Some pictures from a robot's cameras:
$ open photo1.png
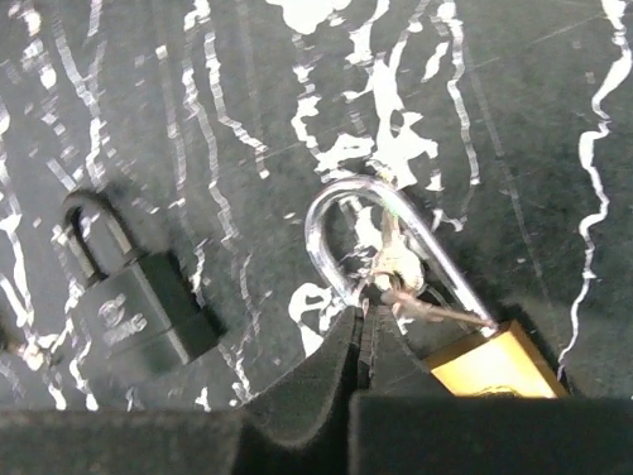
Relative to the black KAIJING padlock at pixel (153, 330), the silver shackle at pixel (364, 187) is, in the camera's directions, 9 cm to the right, 5 cm up and 4 cm back.
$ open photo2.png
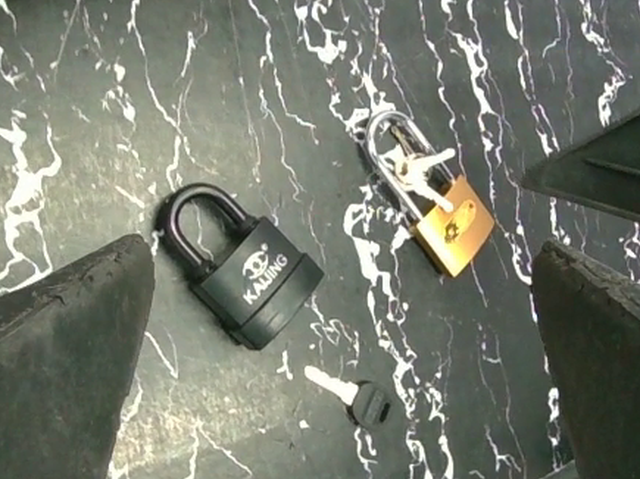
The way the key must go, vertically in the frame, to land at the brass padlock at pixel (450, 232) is up.
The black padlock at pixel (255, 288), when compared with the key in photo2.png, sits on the left.
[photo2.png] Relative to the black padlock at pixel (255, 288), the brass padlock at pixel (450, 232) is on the right in the image.
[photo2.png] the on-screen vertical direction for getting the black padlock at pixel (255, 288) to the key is down
